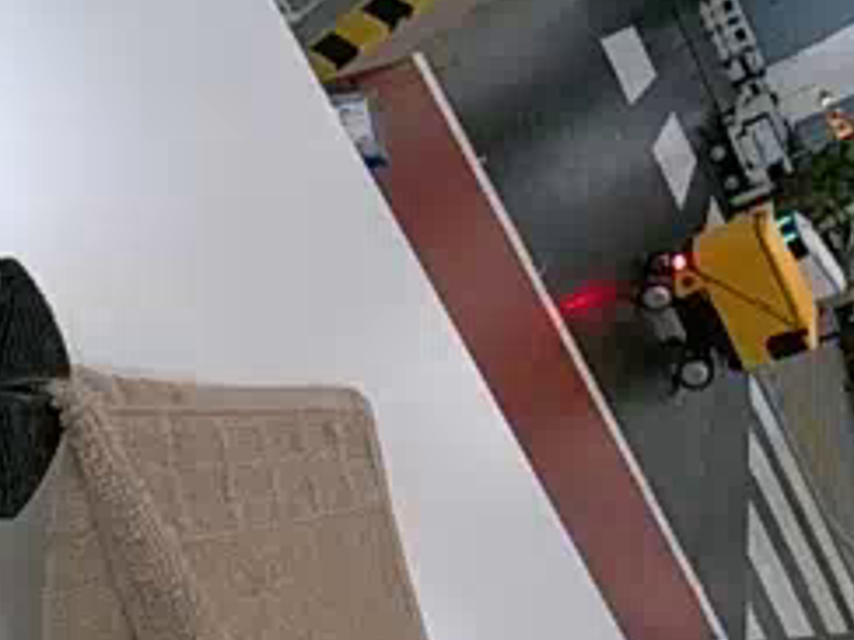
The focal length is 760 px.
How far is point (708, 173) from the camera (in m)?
7.903
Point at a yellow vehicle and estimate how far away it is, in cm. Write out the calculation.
Location: (733, 285)
Edges: (710, 233), (768, 361)
Size in pixels = sqrt((768 - 710)^2 + (361 - 233)^2) = 141 px
Physical size: about 74.6 cm
Depth = focal length * physical size / size in pixels = 760 * 74.6 / 141 = 402.1 cm
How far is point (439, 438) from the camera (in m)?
0.507
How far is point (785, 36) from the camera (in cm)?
1093.3
